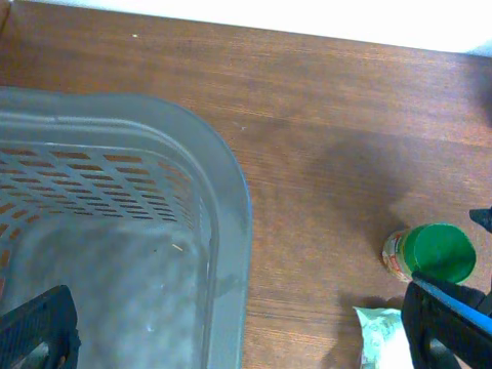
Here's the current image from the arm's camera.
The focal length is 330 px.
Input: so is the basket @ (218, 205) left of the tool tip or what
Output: Yes.
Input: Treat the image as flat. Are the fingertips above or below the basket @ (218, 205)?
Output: In the image, the fingertips are below the basket @ (218, 205).
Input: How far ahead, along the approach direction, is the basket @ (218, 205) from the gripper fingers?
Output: Close to 7.5 centimetres.
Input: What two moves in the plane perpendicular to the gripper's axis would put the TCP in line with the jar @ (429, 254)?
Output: It's 20.2 centimetres to the right and 14.9 centimetres down in the gripper's frame.
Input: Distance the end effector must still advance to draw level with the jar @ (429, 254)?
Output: It's 21.4 centimetres.
